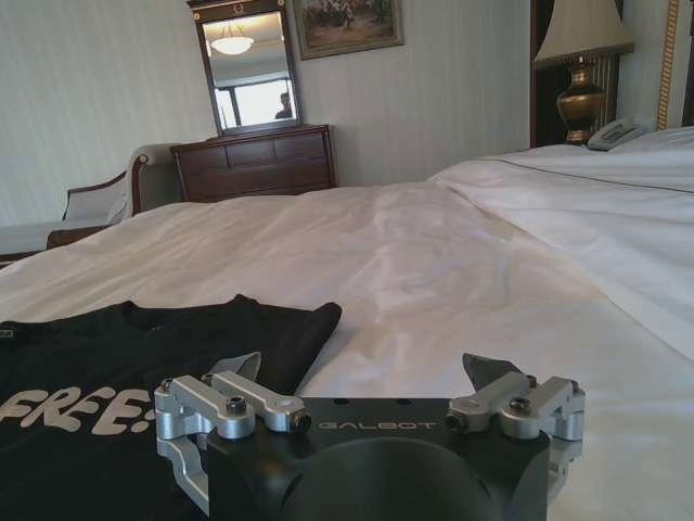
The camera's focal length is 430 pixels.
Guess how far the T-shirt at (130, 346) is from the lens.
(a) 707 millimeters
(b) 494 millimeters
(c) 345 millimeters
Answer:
b
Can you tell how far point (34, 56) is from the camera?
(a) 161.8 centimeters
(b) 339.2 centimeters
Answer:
b
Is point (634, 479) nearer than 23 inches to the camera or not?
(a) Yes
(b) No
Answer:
a
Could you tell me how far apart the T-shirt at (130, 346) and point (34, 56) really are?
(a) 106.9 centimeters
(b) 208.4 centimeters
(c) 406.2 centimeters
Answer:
c
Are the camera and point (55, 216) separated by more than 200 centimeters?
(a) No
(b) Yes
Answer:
b
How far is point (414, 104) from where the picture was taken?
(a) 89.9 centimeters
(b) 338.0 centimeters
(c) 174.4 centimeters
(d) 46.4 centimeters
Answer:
b
